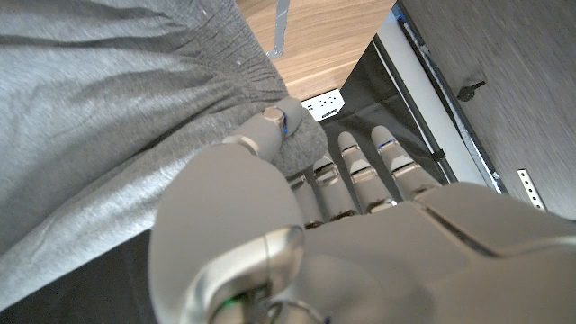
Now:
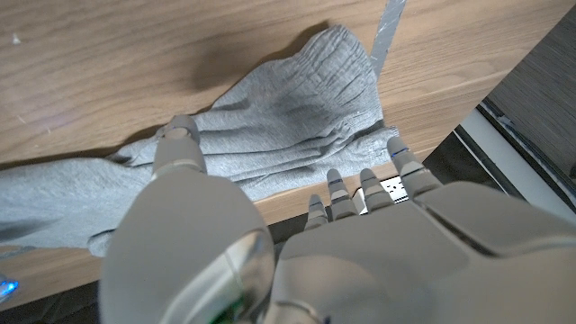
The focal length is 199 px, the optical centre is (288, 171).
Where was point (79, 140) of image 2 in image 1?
out of view
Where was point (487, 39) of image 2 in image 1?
out of view
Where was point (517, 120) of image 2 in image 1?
[432, 48]
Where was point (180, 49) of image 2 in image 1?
out of view
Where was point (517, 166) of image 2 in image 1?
[426, 91]
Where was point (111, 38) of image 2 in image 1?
out of view
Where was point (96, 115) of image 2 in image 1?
out of view
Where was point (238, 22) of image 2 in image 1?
out of view
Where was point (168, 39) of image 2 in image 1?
out of view
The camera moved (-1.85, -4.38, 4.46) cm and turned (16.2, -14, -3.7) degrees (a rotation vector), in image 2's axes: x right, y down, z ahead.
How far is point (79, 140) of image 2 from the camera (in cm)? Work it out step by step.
Same point in image 1: out of view, so can't triangulate
Depth ≈ 17.8 cm
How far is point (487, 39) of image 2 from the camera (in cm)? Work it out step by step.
Same point in image 1: out of view, so can't triangulate
Depth ≈ 20.8 cm
